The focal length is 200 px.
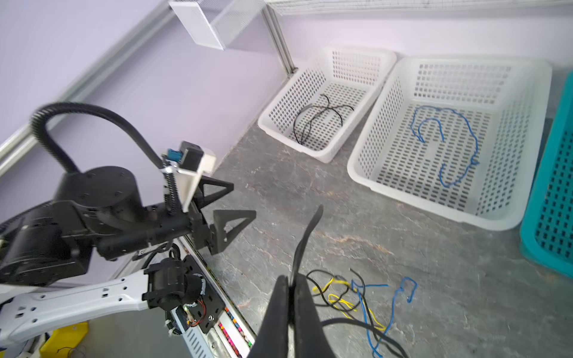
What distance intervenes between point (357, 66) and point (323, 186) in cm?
36.6

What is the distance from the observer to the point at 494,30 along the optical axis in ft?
1.319

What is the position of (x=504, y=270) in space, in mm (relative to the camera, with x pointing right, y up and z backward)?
(365, -157, -341)

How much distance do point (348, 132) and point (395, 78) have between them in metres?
0.161

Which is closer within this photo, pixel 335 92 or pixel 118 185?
pixel 118 185

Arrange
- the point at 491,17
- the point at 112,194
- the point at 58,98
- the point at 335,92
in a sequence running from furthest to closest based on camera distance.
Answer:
1. the point at 335,92
2. the point at 58,98
3. the point at 491,17
4. the point at 112,194

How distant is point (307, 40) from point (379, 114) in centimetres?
42.7

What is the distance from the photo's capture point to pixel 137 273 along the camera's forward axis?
41.7 centimetres

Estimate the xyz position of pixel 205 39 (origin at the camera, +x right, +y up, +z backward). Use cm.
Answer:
(-21.9, 32.3, -52.0)

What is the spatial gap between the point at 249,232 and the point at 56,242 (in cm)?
37.2

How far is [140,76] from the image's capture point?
20.83 inches

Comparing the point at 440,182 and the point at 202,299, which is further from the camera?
the point at 202,299

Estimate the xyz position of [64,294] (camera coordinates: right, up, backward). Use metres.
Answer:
(-0.406, -0.207, -0.362)

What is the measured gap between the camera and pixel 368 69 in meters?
0.596

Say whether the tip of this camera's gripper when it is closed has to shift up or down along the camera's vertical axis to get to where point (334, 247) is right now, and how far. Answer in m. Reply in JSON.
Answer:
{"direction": "down", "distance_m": 0.110}

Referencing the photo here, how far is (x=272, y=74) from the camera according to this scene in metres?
0.844

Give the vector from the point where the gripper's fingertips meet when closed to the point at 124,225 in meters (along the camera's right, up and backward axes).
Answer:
(-0.199, -0.010, -0.148)

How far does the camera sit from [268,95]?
871 millimetres

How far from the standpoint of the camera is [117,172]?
244 mm

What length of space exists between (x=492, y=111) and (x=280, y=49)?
0.694 metres

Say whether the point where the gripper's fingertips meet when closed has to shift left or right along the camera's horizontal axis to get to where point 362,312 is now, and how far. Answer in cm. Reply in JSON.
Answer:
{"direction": "right", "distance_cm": 14.0}

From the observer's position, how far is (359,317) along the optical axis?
1.260 feet

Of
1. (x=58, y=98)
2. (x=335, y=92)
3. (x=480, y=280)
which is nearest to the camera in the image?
(x=480, y=280)

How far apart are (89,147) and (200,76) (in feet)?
1.133

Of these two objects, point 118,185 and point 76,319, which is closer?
point 118,185

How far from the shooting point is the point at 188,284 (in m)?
0.482

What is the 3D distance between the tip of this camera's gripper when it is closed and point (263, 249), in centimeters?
45.4
